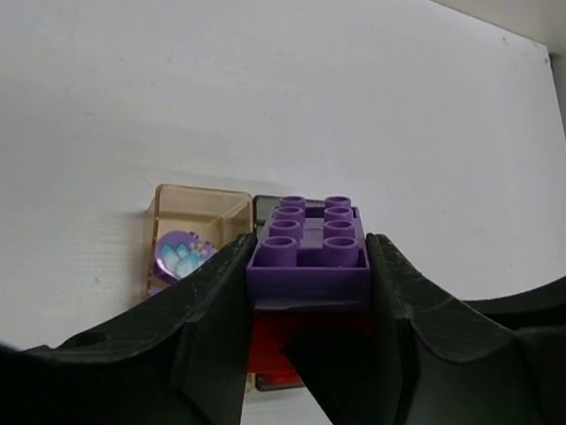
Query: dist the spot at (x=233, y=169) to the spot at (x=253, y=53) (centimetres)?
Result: 14
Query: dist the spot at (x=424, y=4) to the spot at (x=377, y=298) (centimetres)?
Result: 69
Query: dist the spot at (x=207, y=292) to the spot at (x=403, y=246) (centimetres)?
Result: 49
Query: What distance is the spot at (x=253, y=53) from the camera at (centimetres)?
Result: 54
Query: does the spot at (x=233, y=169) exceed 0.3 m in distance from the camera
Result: yes
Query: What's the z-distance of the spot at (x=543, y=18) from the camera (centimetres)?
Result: 73
